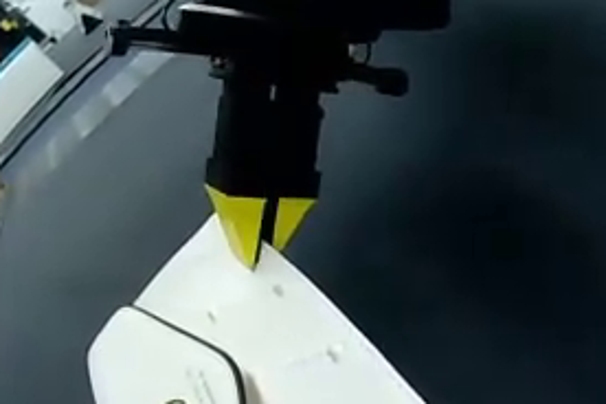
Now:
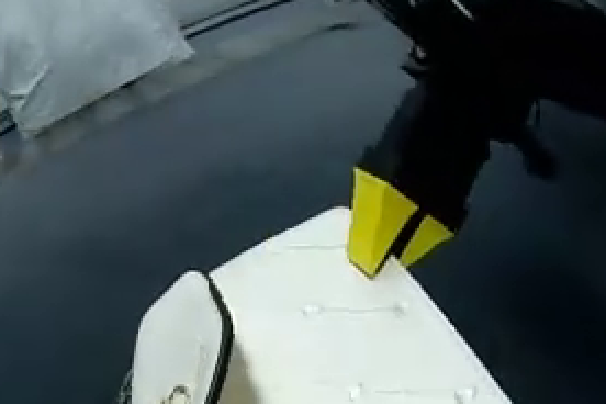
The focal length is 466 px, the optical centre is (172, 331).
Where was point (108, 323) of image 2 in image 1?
hidden
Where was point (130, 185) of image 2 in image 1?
[106, 202]
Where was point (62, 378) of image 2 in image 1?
out of view
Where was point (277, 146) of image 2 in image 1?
hidden
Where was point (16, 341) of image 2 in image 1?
[34, 380]
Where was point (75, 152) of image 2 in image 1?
[60, 176]
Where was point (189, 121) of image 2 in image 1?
[150, 120]
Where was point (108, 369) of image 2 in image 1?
hidden
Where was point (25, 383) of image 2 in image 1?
out of view
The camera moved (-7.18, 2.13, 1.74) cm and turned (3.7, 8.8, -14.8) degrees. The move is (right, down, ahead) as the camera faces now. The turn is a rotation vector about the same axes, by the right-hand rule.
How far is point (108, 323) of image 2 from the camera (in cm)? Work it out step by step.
Match in image 1: hidden, so can't triangulate
Depth by eye ≈ 34.6 cm
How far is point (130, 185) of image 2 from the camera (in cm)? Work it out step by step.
Match in image 1: (106, 202)
Lens distortion: small
Corrected for the turn = (106, 202) rotated by (-3.7, -8.8, 14.8) degrees = (66, 209)
Disparity in x = 66 − 130 = -64 px
Pixels from centre = 66 − 172 = -106 px
Depth = (focal length × move right − pixels from centre × move ahead) ÷ disparity = (466 × (-7.18) − (-106) × 1.74) ÷ (-64) = (-3345.88 − (-184.44)) ÷ (-64) = -3161.44 ÷ (-64) = 49.4 cm
